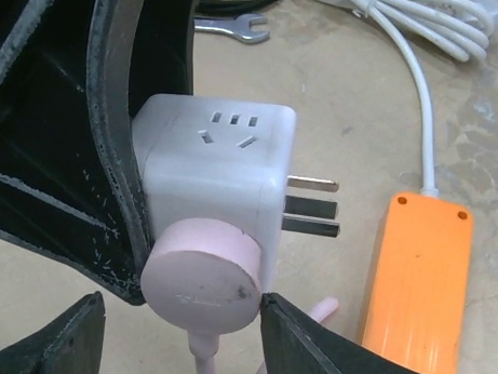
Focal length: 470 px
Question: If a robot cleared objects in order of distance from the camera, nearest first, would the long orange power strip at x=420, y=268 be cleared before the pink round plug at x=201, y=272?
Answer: No.

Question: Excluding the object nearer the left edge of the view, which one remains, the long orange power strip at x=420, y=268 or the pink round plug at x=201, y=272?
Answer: The long orange power strip.

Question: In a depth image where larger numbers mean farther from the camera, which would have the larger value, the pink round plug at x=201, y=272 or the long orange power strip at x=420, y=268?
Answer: The long orange power strip.

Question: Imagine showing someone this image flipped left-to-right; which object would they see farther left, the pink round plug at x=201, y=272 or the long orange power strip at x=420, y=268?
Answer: The long orange power strip.

